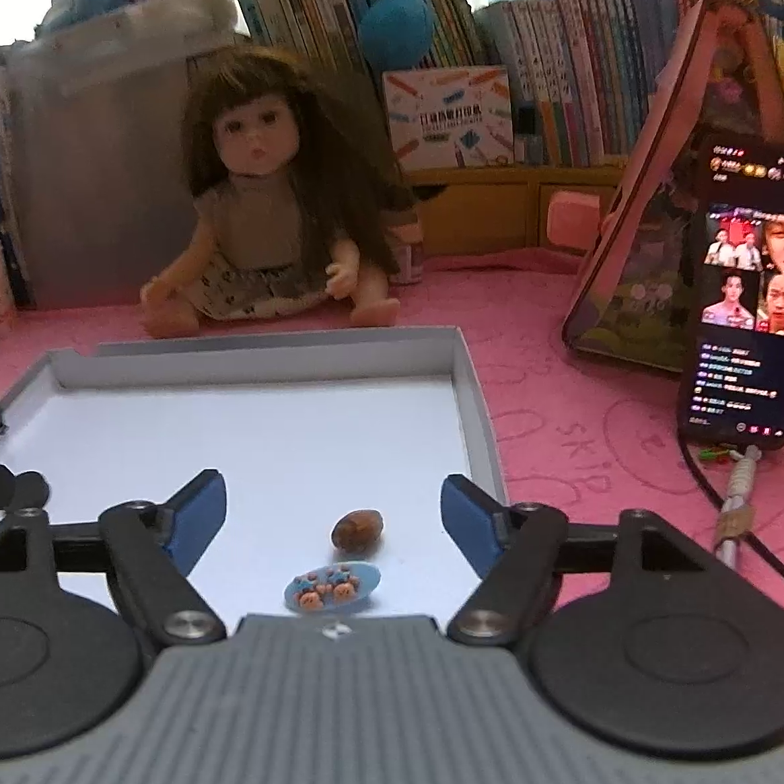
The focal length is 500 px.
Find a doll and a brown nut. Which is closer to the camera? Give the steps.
Doll: pixel (264, 213), depth ~ 39.0 cm
Brown nut: pixel (358, 528), depth ~ 20.3 cm
Depths: 20.3 < 39.0
Answer: brown nut
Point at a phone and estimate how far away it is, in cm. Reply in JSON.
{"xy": [748, 294], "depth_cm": 19.8}
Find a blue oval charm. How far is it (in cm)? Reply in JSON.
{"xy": [332, 585], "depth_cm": 18.3}
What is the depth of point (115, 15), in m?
0.386
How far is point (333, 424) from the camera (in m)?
0.284
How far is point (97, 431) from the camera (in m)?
0.298
